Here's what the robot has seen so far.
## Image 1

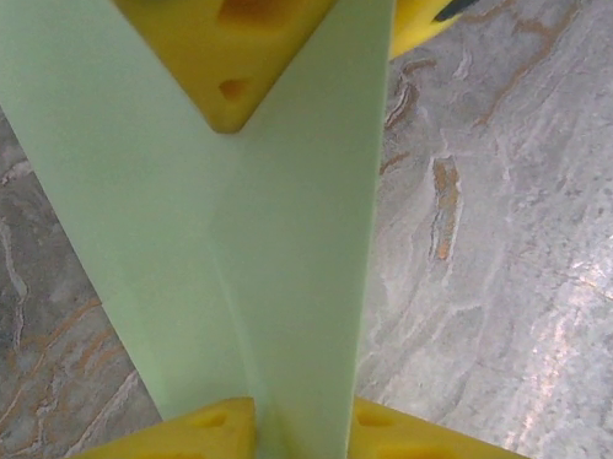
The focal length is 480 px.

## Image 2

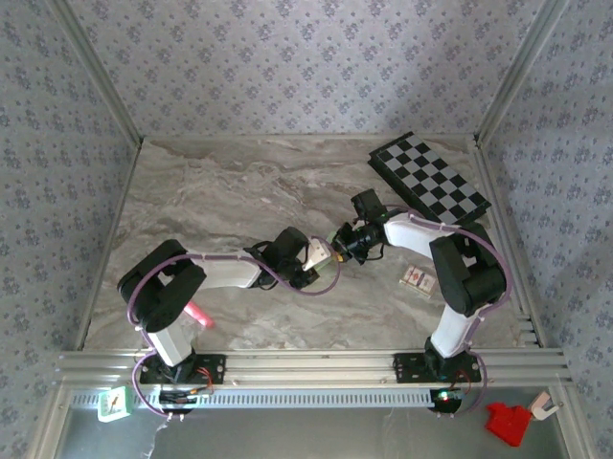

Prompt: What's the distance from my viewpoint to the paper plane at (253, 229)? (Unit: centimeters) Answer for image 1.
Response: 9

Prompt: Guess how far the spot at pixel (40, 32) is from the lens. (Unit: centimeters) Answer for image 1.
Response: 11

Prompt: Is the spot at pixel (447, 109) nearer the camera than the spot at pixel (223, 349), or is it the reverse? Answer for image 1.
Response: spot at pixel (223, 349)

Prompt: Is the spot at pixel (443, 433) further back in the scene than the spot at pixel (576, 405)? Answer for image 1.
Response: no

